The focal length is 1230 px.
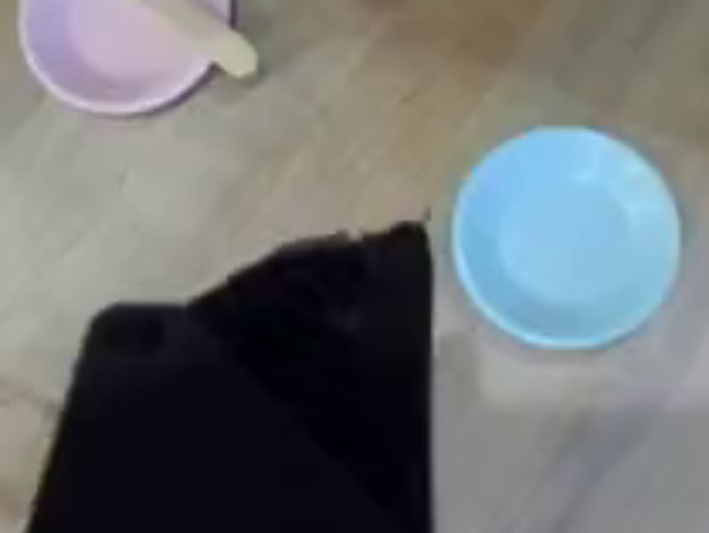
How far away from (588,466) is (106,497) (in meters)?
0.323

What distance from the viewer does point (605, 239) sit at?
0.431 metres

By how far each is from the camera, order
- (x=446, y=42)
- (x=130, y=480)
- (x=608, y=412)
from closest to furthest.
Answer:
(x=130, y=480), (x=608, y=412), (x=446, y=42)

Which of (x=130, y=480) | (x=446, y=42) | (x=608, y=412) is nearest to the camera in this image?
(x=130, y=480)

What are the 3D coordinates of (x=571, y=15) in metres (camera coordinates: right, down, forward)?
(0.082, -0.094, 0.454)

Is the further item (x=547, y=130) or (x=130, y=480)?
(x=547, y=130)

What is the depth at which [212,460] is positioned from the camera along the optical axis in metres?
0.122

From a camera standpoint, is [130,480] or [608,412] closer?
[130,480]

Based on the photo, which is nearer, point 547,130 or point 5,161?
point 547,130

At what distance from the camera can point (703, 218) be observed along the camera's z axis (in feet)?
1.424

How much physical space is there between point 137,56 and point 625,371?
213 mm

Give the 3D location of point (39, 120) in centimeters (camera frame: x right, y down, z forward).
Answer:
(-11.7, -5.5, 46.8)

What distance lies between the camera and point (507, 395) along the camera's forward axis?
1.410 feet

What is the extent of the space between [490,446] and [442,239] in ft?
0.243

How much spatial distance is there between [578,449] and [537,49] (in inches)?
5.76

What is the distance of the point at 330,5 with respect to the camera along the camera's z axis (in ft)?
1.526

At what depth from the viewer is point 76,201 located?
0.460 meters

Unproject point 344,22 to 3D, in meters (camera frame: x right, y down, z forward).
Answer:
(-0.004, -0.093, 0.463)

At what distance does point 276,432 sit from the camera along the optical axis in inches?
4.90

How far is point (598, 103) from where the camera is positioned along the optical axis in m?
0.446

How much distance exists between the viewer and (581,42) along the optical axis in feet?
1.482

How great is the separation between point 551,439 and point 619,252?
0.069 meters

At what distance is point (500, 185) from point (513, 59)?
52 mm
